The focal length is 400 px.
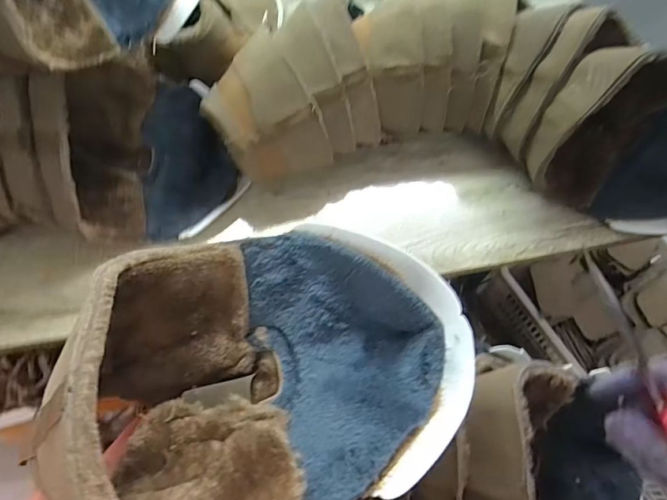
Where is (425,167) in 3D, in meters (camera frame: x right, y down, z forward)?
(0.131, -0.116, 0.568)

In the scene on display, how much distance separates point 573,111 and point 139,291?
481mm

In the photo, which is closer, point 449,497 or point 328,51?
point 449,497

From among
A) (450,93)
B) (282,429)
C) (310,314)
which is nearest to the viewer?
(282,429)

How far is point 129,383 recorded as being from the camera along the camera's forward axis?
28.3 centimetres

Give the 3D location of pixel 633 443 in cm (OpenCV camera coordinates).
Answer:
(16.1, 10.4, 20.7)

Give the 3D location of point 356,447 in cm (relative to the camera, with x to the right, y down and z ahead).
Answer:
(1.2, 10.9, 21.7)

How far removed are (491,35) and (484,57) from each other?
0.025m

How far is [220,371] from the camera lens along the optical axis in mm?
277

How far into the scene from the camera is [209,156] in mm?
516

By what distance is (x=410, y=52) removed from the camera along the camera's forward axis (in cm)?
47.6

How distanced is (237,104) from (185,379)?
29.7 cm

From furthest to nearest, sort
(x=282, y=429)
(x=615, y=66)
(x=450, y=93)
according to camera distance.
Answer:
(x=450, y=93)
(x=615, y=66)
(x=282, y=429)

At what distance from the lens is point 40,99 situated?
0.401 m

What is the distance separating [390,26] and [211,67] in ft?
0.780

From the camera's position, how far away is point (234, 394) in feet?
0.840

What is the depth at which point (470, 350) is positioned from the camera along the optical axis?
0.268 metres

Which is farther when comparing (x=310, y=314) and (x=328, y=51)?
(x=328, y=51)

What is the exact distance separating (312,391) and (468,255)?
317mm

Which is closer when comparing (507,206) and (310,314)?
(310,314)

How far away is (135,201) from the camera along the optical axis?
1.540 ft

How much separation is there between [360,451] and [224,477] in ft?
0.253

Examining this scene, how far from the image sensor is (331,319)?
0.889 feet
